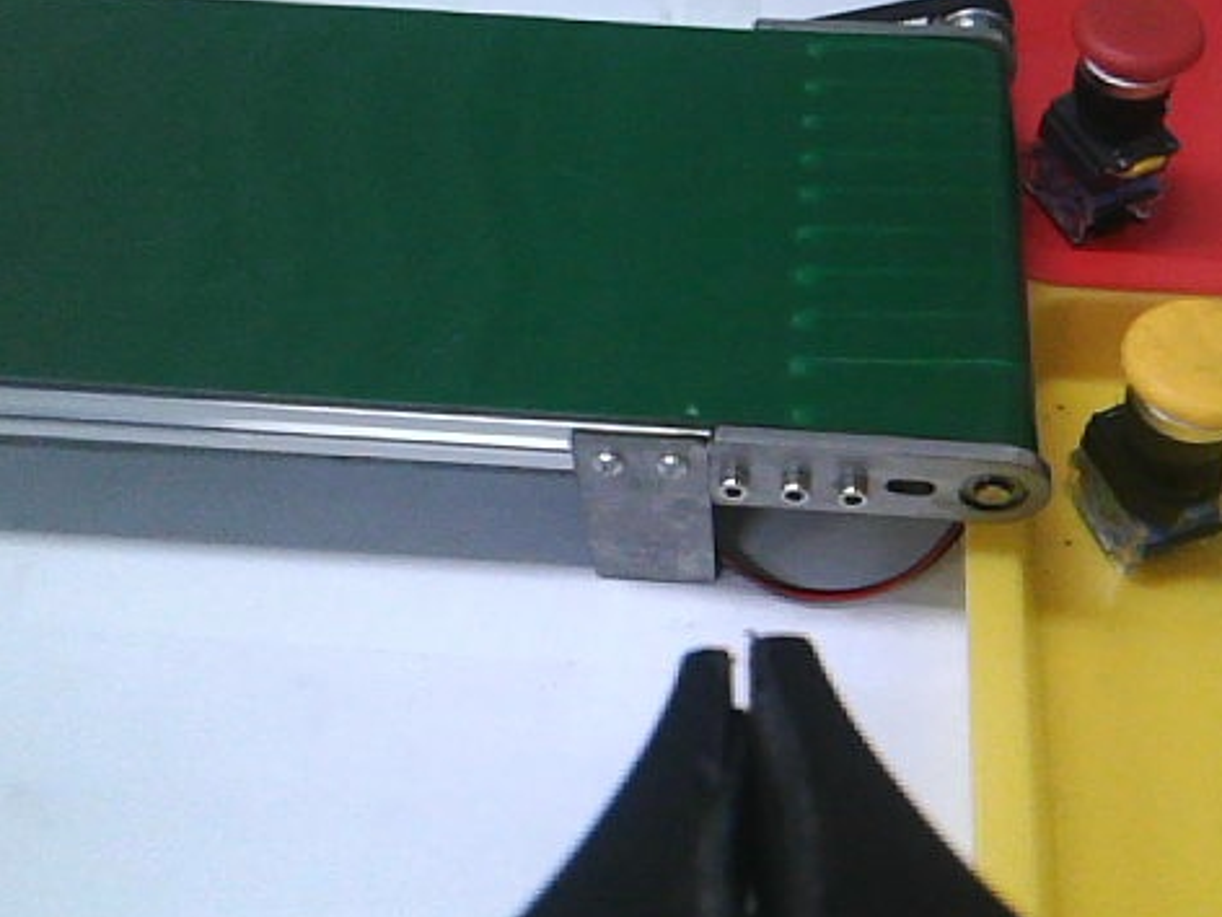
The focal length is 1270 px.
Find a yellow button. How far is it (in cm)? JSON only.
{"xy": [1199, 361], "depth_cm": 30.5}
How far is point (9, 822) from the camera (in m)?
0.32
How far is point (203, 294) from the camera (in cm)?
32.4
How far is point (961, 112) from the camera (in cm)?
36.8
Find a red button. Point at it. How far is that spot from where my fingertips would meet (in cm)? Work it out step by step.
Where the fingertips would meet: at (768, 744), depth ≈ 11.7 cm
Red button: at (1137, 34), depth ≈ 37.2 cm
Forward = object depth − fingertip depth = 37.2 − 11.7 = 25.5 cm
Right of the fingertips ≈ 11.4 cm
Down from the fingertips ≈ -13.6 cm
Distance = √(forward² + right² + down²) = √(25.5² + 11.4² + (-13.6)²) = 31.1 cm
